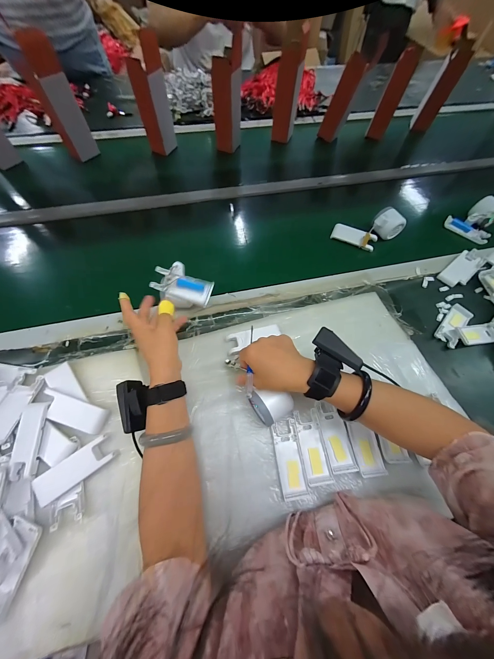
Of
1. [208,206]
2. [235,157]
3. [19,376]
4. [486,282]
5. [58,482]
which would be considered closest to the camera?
[58,482]

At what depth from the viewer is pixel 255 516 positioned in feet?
1.084

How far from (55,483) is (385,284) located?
0.677m

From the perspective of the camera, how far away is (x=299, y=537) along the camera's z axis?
28.2 cm

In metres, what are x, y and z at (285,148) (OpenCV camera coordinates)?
(0.128, -0.599, 0.793)

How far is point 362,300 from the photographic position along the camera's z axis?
1.630 ft

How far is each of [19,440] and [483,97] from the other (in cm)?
195.7

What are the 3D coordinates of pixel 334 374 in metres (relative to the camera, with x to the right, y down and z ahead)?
(0.111, 0.057, 0.303)

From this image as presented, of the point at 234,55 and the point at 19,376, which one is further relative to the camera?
the point at 234,55

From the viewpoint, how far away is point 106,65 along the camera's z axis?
0.939 m

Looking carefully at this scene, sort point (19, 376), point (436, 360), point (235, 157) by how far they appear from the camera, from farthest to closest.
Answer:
point (235, 157) → point (436, 360) → point (19, 376)

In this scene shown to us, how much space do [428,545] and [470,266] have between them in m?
0.580

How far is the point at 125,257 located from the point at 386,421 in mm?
1258

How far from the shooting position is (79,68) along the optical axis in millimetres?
881

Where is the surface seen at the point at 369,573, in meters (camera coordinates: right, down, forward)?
(0.103, 0.206, 0.201)

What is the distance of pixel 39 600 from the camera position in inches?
11.15

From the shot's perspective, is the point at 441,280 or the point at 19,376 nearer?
the point at 19,376

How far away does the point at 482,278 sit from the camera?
0.520 meters

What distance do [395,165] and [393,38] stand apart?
122.4 centimetres

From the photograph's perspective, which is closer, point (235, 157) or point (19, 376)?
point (19, 376)

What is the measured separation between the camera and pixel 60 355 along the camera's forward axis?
16.85 inches

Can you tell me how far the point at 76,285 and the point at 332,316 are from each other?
122.4 centimetres

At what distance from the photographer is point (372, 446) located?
373 mm
